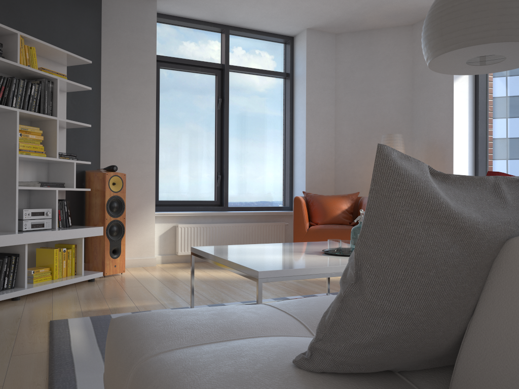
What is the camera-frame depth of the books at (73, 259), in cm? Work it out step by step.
Edges: (71, 243), (71, 274)
Actual span across the line of sight ~ 27.8 cm
Apparent span = 274 - 243 = 31 px
Focal length ~ 450 px
Distance from the camera = focal length * actual span / apparent span = 450 * 27.8 / 31 = 403.5 cm
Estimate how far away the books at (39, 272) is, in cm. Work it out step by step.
Edges: (27, 273), (51, 270)
Actual span across the line of sight ~ 19.3 cm
Apparent span = sqrt((51 - 27)**2 + (273 - 270)**2) = 24 px
Distance from the camera = focal length * actual span / apparent span = 450 * 19.3 / 24 = 361.9 cm
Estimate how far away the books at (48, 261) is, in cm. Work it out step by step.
Edges: (52, 247), (52, 279)
Actual span across the line of sight ~ 27.1 cm
Apparent span = 279 - 247 = 32 px
Distance from the camera = focal length * actual span / apparent span = 450 * 27.1 / 32 = 381.1 cm
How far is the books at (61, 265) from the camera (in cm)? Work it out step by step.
Edges: (61, 248), (61, 278)
Actual span across the line of sight ~ 25.7 cm
Apparent span = 278 - 248 = 30 px
Distance from the camera = focal length * actual span / apparent span = 450 * 25.7 / 30 = 385.5 cm
